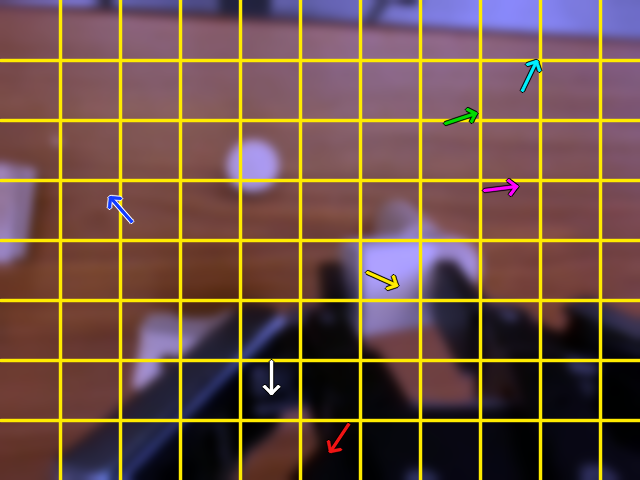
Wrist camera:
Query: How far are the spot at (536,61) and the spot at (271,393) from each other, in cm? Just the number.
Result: 29.2
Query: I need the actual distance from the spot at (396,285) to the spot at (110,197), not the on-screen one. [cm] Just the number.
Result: 20.1
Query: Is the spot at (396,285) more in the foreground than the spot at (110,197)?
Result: Yes.
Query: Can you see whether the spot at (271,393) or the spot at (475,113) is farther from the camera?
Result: spot at (475,113)
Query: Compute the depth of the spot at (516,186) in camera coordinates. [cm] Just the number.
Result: 32.6
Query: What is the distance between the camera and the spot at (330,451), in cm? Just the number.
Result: 8.6
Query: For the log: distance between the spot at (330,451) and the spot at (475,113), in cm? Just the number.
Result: 27.6
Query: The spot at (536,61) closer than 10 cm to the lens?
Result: No.
